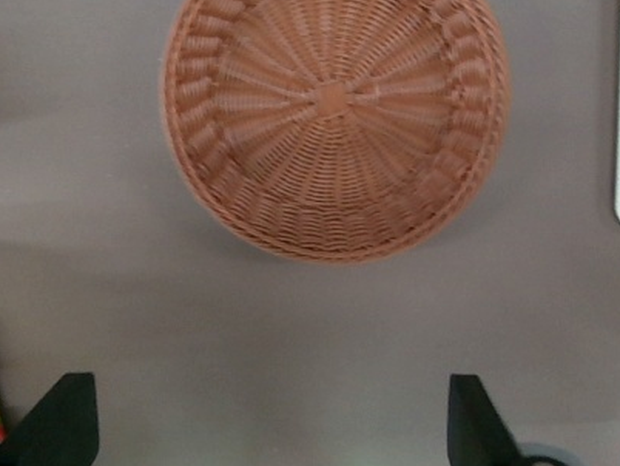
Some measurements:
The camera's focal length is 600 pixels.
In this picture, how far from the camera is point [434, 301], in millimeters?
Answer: Estimated at 622 millimeters.
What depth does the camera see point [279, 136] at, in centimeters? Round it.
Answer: That's 55 centimeters.
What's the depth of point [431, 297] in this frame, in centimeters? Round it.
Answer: It's 62 centimeters away.
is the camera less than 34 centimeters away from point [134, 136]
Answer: No
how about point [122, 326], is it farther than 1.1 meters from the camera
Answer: No
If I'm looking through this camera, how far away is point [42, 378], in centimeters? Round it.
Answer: That's 67 centimeters.
